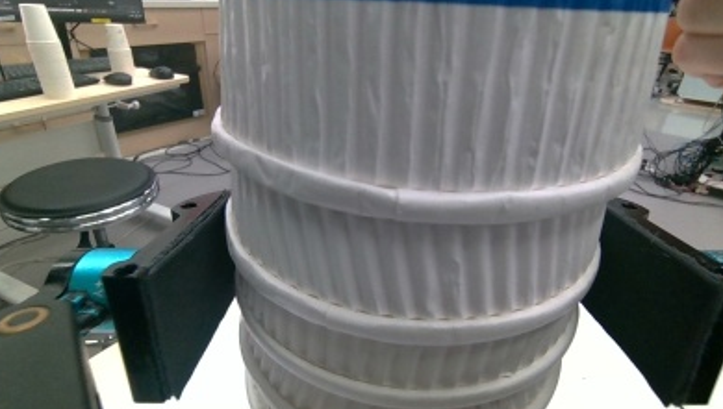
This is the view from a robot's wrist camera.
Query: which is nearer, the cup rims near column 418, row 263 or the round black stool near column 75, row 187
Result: The cup rims.
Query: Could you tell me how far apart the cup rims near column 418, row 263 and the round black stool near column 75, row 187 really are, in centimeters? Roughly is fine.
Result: 110 cm.
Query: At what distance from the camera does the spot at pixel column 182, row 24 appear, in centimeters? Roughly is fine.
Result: 240 cm.
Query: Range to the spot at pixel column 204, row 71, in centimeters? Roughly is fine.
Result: 263 cm.
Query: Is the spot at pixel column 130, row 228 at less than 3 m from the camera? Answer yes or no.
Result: Yes.
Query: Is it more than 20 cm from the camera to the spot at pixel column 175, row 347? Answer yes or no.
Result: No.
